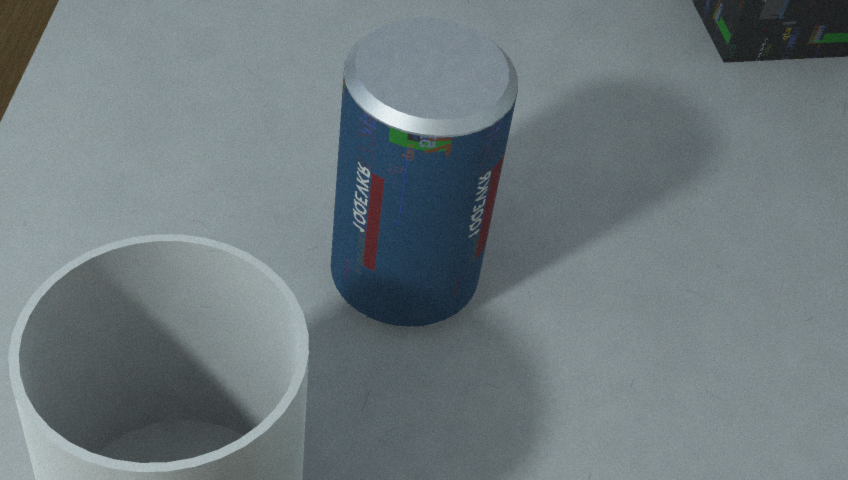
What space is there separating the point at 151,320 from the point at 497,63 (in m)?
0.160

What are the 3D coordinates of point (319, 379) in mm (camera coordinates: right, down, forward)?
(-43, 58, 518)

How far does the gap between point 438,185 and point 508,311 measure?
0.102 metres

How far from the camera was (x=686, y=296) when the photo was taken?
56.8 cm

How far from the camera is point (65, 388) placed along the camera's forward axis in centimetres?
43.5

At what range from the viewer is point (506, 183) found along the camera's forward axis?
1.984ft

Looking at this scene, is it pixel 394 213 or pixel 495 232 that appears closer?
pixel 394 213

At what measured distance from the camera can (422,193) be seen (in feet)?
1.553

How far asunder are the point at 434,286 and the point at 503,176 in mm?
109

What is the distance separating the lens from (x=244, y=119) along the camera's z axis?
616 mm

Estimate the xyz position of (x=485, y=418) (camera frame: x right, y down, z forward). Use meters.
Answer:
(0.025, 0.073, 0.514)

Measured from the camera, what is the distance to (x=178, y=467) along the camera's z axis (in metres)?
0.359

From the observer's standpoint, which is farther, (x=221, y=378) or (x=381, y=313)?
(x=381, y=313)

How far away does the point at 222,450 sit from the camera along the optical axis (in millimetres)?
364

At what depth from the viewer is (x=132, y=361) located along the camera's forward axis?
45.7 centimetres

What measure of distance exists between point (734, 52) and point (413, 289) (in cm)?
26.5

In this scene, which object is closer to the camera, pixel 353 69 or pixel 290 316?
pixel 290 316
